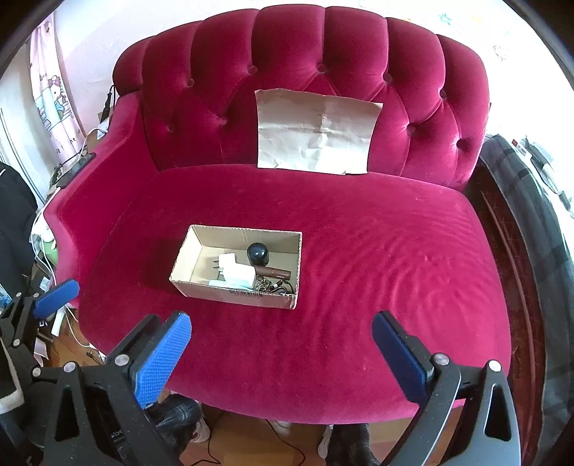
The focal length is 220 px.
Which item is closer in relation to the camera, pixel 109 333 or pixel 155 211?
pixel 109 333

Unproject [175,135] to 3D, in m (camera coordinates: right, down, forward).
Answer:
(-0.337, -0.357, 0.567)

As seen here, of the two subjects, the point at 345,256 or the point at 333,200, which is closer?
the point at 345,256

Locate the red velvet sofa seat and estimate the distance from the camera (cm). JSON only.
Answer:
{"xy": [395, 251], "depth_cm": 41.3}

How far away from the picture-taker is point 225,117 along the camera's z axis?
0.526 metres

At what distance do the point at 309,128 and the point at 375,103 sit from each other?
0.187 meters

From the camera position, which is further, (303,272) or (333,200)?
(333,200)

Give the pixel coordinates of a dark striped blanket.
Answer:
(538, 215)

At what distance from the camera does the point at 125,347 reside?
67 millimetres

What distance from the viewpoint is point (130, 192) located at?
55.4cm

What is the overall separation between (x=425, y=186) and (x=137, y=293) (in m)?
0.780

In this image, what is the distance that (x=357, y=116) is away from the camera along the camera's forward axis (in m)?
0.448

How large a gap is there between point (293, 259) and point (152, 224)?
1.195 feet

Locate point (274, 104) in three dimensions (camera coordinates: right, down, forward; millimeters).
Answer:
(-22, -353, 455)

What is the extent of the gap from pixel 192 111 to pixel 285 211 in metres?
0.419

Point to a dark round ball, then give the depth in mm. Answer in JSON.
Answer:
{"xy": [257, 252], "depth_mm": 383}

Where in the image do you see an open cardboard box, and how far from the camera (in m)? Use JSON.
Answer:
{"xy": [190, 247], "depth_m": 0.397}

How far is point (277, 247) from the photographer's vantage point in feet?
1.350

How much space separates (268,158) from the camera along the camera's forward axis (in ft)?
1.877

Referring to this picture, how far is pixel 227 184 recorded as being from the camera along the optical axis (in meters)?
0.549

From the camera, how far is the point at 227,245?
1.393 ft

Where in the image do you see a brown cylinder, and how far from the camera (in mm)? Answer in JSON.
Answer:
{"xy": [274, 274], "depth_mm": 387}
